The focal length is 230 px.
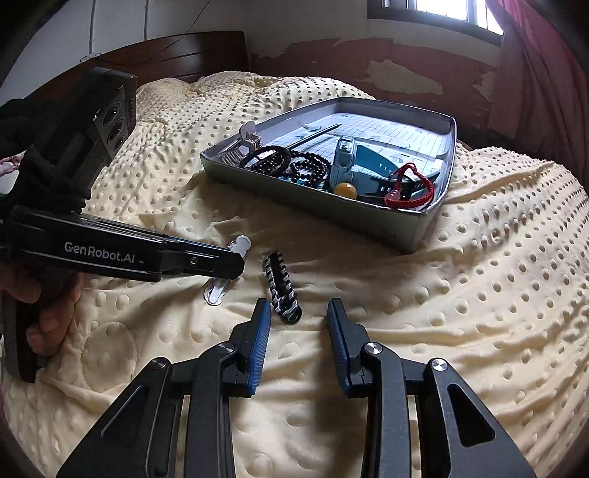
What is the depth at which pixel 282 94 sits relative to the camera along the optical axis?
0.388 metres

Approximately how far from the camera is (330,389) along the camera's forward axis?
0.087 metres

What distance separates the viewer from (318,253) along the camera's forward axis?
0.492 ft

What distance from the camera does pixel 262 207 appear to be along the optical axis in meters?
0.191

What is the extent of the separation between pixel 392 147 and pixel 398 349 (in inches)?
10.22

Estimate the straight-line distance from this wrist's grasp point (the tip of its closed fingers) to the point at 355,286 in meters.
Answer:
0.036

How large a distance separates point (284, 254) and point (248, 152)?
0.482 ft

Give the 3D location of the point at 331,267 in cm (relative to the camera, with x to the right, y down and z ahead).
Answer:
(2.2, 1.2, 14.1)

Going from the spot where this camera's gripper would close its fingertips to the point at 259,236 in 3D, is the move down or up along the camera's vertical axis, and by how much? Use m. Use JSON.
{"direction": "up", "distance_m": 0.045}

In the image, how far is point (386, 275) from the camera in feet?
0.436

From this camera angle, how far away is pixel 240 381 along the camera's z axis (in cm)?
6.4

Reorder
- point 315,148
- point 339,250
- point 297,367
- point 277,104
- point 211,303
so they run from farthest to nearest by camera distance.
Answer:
point 277,104 → point 315,148 → point 339,250 → point 211,303 → point 297,367

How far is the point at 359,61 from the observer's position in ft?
2.656

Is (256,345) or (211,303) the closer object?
(256,345)

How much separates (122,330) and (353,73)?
128.7 centimetres

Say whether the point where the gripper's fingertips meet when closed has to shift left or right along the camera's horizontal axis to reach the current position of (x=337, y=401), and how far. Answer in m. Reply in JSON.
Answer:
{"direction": "right", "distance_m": 0.017}

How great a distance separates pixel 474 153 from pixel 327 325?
0.380 meters

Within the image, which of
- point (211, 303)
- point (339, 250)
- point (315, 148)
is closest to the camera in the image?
point (211, 303)

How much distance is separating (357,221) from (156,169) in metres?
0.261

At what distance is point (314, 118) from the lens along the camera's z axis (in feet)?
1.221

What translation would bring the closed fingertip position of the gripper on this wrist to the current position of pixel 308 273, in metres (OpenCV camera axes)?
(0.007, -0.021, 0.010)

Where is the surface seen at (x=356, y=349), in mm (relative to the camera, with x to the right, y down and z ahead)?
(23, 39, 79)

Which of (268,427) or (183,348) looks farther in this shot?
(183,348)

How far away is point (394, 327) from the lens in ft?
0.359

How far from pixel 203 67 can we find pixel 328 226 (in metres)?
1.443

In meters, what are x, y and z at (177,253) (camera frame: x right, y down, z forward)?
(-0.057, 0.003, 0.100)
